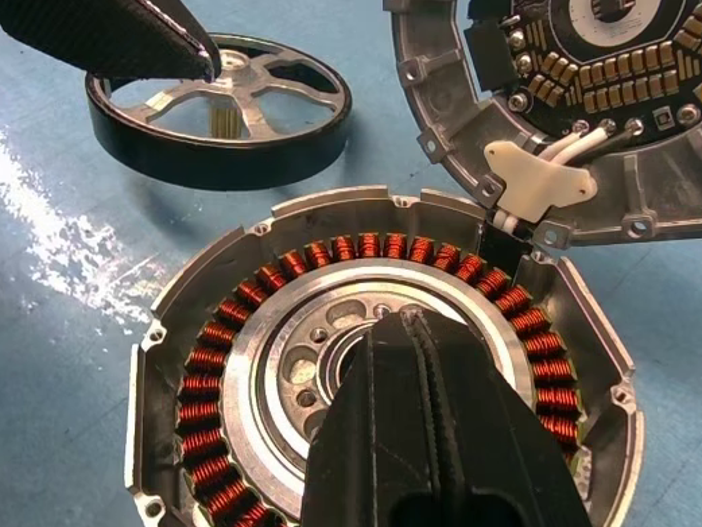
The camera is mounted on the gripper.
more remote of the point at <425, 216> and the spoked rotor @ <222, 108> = The spoked rotor @ <222, 108>
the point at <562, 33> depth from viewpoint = 0.107 m
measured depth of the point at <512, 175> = 0.118 m
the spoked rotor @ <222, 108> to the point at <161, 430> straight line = 0.111 m
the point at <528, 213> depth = 0.119 m
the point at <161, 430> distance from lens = 0.103 m
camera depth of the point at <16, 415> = 0.138 m
